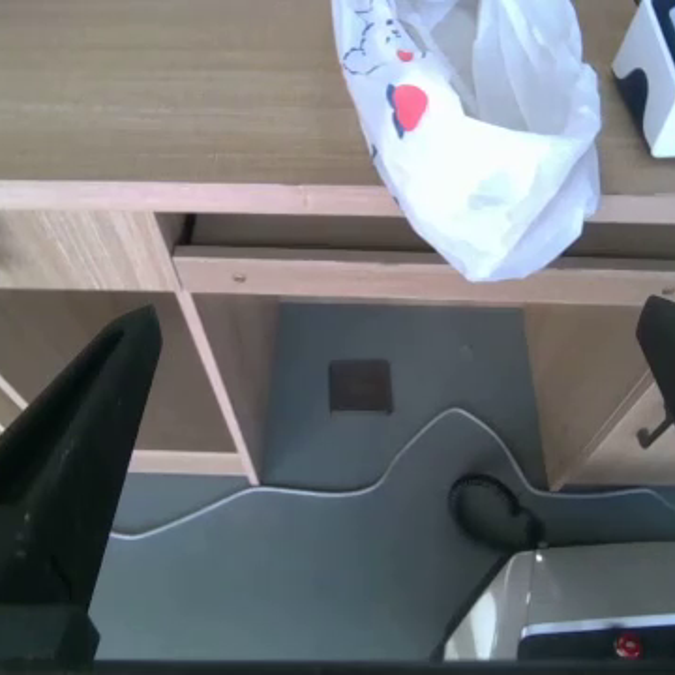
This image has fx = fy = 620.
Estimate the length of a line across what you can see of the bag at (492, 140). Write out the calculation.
Physical size ≈ 13.6 cm
Opposite edges: (368, 140), (593, 140)
Size in the image = 593 − 368 = 225 px
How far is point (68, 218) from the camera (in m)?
0.49
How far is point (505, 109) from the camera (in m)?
0.47
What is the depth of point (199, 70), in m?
0.51
